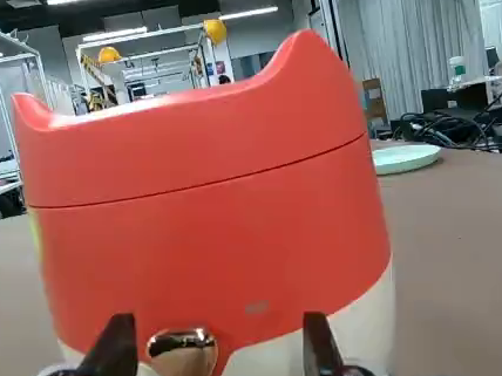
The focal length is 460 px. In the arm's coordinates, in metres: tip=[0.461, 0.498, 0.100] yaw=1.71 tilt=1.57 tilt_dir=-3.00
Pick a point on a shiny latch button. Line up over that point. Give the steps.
Shiny latch button: pixel (181, 353)
Spot straight below the gripper: below the image
Offset right in the image ≈ -0.017 m
Offset up in the image ≈ 0.004 m
Image right, in the arm's axes = (cos(yaw), sin(yaw)) = (cos(1.71), sin(1.71)) = (-0.139, 0.990)
Image up, in the arm's axes = (-sin(yaw), cos(yaw)) = (-0.990, -0.139)
Move = offset right × image right + offset up × image up = -0.017 × (-0.139, 0.990) + 0.004 × (-0.990, -0.139) = (-0.002, -0.017) m
Goal = tip + move = (0.461, 0.498) + (-0.002, -0.017) = (0.459, 0.481) m
Length of the move = √((-0.002)² + (-0.017)²) = 0.017 m
Already lined up (within 0.02 m)? 0.017 < 0.02, so yes
